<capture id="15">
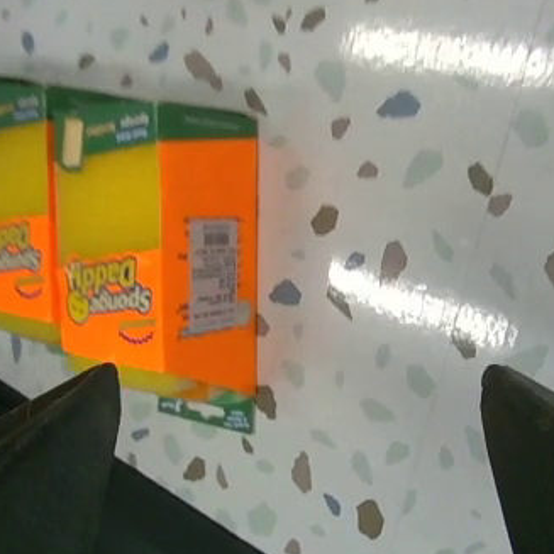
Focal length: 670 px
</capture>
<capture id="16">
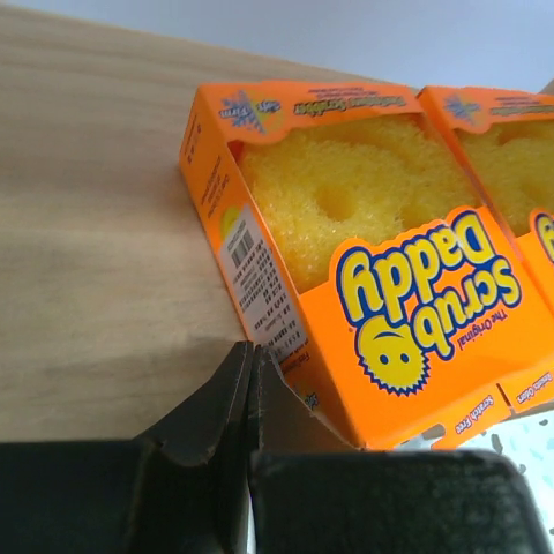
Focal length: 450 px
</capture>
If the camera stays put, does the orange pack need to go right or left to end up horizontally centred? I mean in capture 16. left
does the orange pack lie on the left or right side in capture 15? left
